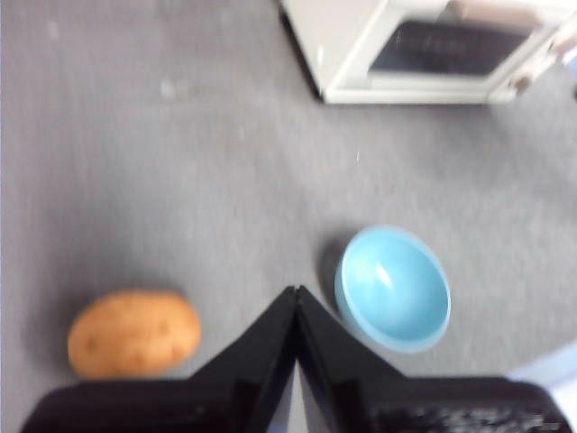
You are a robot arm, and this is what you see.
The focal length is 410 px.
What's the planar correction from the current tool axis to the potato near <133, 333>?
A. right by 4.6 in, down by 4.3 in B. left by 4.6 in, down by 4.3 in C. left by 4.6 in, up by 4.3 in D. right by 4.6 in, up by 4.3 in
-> B
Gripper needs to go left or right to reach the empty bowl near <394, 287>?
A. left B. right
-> B
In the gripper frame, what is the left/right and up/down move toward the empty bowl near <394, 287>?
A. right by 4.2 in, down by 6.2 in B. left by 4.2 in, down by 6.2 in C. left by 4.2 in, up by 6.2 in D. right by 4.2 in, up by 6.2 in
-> A
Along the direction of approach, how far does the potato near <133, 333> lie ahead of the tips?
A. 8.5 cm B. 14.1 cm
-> B
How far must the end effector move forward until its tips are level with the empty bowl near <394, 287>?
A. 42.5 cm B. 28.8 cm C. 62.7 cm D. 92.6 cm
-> B
